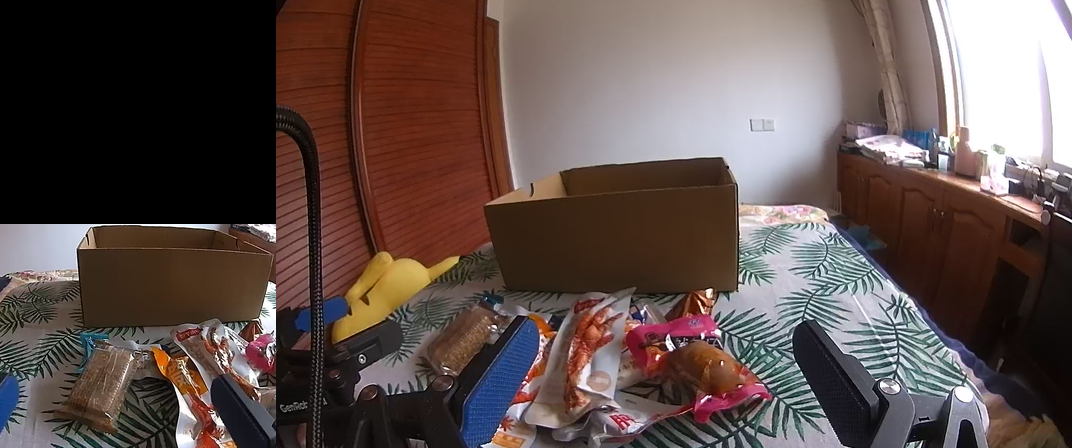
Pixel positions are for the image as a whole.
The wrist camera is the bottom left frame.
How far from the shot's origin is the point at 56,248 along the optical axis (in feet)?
6.378

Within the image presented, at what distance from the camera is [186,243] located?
19.87 inches

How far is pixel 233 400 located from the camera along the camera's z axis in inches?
3.62

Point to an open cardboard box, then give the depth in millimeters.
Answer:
(173, 280), 312 millimeters

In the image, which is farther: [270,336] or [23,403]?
[270,336]

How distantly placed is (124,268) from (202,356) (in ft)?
0.491

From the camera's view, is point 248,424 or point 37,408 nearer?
point 248,424

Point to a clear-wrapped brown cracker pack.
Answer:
[99,386]

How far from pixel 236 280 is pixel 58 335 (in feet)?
0.919

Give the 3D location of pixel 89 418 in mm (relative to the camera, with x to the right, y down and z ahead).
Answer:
(-42, 75, 195)

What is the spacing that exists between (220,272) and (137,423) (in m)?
0.234

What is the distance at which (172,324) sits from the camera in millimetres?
356

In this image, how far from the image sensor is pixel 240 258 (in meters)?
0.302

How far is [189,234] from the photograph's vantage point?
494mm

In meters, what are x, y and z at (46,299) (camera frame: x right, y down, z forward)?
(-0.181, -0.070, 0.426)

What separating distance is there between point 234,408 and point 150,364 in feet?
0.555

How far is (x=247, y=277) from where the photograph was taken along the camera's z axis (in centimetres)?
32.3

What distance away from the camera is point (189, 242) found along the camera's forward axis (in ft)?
1.652

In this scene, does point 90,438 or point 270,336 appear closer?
point 90,438
